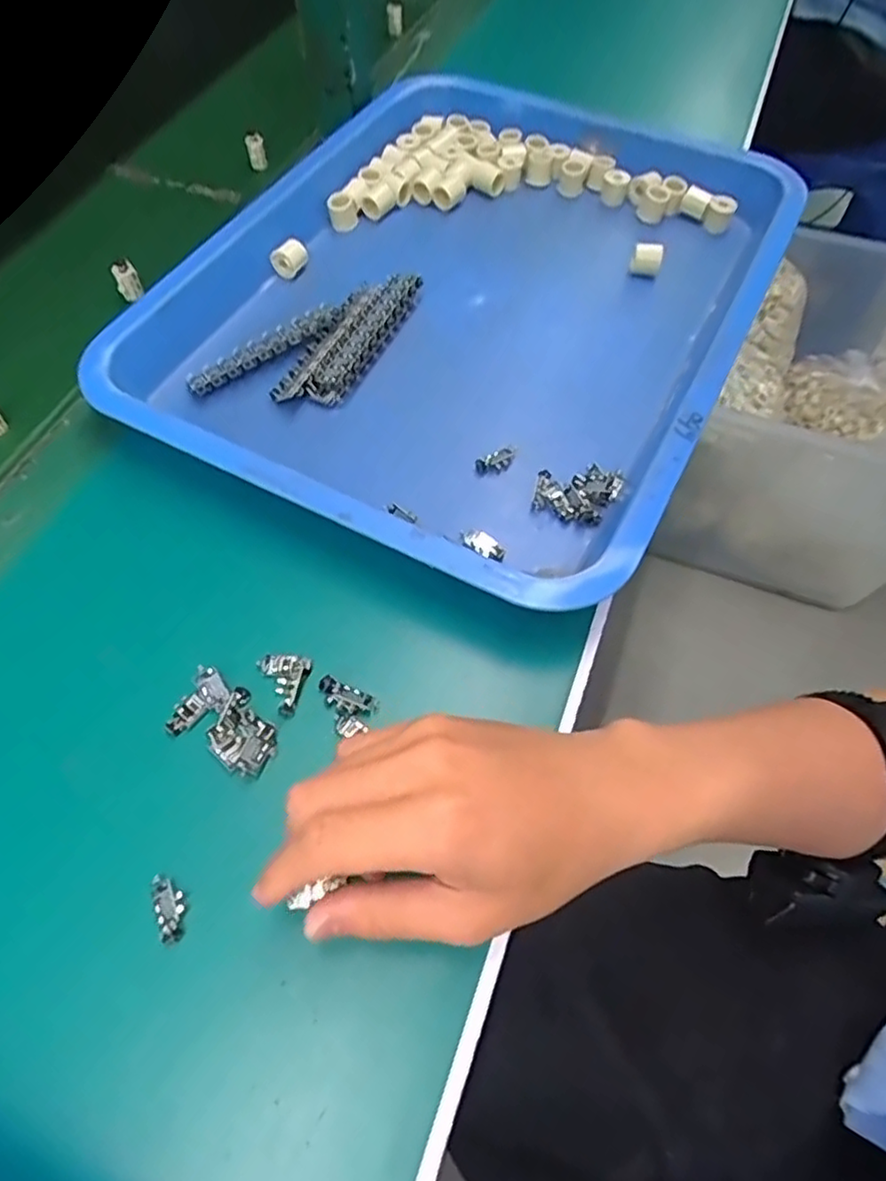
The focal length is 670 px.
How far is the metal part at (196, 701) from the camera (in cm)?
32.2
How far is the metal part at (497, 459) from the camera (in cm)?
39.4
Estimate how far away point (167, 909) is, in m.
0.279
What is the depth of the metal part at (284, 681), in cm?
33.0
